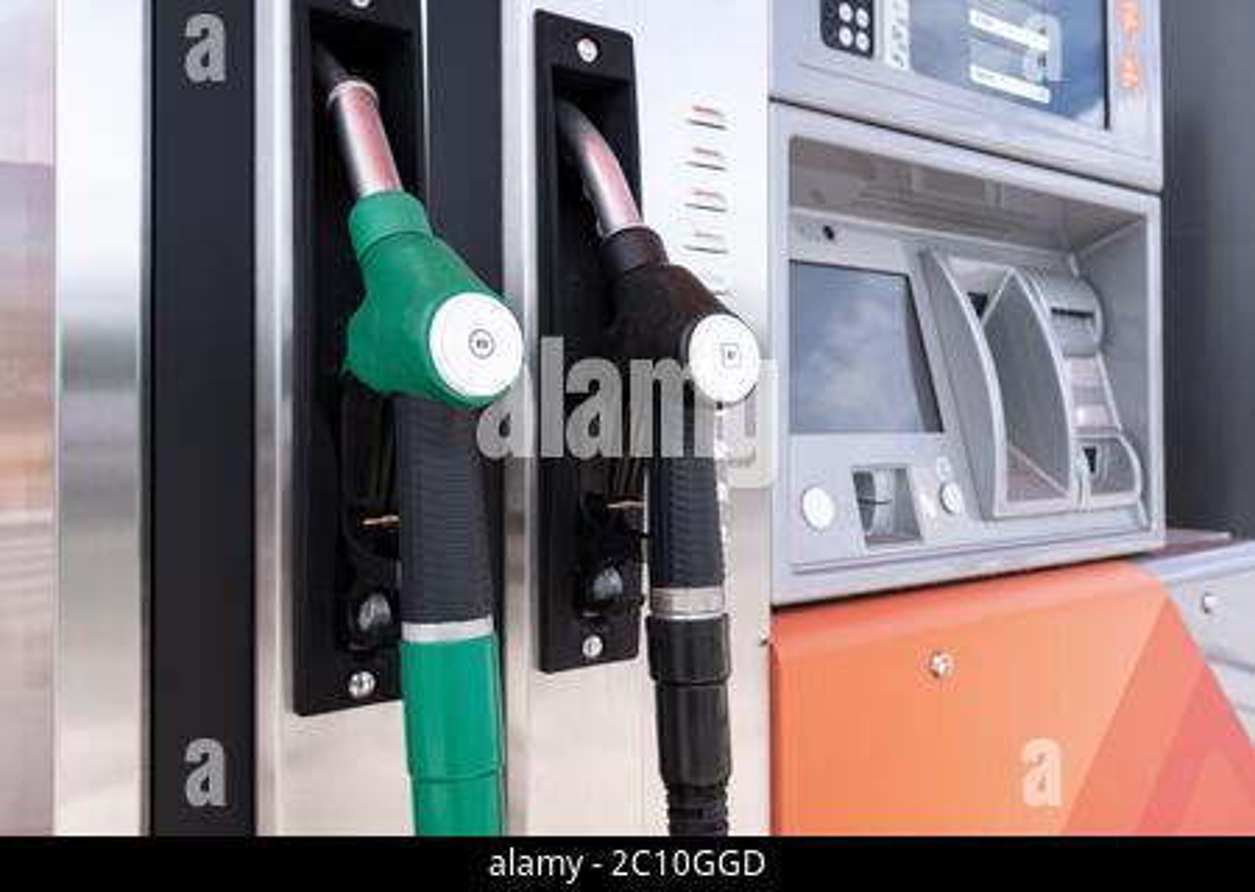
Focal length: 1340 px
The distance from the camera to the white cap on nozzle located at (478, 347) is 67.3 cm.
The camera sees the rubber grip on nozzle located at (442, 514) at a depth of 69.7 cm.
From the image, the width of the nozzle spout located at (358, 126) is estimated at 2.7 cm.
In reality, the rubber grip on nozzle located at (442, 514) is 4.2 cm wide.
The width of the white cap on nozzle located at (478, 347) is 5.3 cm.
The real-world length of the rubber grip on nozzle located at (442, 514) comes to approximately 11.4 cm.
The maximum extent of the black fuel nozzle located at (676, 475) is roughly 42.8 cm.
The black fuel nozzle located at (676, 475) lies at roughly 77.8 cm from the camera.
